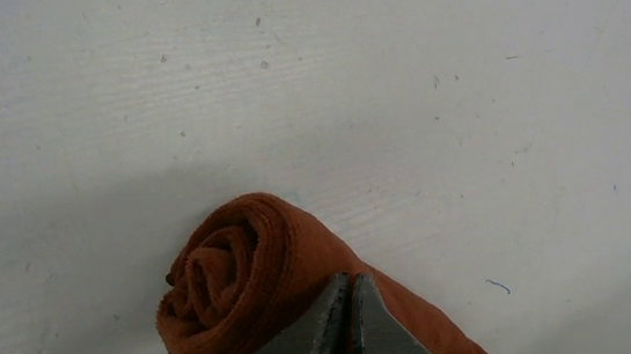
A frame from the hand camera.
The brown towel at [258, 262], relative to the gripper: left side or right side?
Left, that's it.
